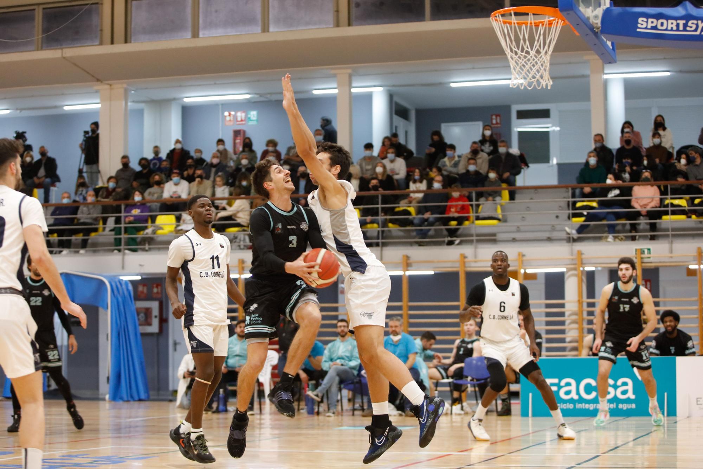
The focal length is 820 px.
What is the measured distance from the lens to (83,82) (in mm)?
19734

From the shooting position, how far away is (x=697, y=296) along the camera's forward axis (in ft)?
61.2

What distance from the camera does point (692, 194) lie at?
14.6 m

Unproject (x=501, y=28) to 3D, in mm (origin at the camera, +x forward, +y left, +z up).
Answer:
(13594, -2499, 3434)

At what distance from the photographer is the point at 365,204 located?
56.8ft

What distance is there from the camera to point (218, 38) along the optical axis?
1719 cm

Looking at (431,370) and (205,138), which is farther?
(205,138)

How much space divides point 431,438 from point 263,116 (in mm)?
18622

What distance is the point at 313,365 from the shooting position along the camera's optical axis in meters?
13.6

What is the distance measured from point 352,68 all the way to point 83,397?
9.56 metres

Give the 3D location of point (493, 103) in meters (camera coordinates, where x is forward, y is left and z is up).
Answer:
(23.02, -4.01, 3.70)

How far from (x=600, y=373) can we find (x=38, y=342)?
6.80 meters

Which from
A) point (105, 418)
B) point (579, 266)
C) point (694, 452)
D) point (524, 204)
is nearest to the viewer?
point (694, 452)

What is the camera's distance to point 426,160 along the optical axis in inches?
717

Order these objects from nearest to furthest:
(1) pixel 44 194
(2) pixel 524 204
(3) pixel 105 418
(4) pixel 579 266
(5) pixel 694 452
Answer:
(5) pixel 694 452 → (3) pixel 105 418 → (4) pixel 579 266 → (2) pixel 524 204 → (1) pixel 44 194

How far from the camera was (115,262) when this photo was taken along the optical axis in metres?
17.0

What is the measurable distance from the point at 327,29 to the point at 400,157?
10.8 feet

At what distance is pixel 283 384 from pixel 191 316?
4.74ft

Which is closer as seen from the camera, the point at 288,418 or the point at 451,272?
the point at 288,418

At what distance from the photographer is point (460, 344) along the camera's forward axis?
44.9 ft

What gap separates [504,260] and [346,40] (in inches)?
361

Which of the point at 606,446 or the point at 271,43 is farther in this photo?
the point at 271,43

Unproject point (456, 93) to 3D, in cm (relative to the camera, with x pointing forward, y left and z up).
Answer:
(2167, -279, 374)
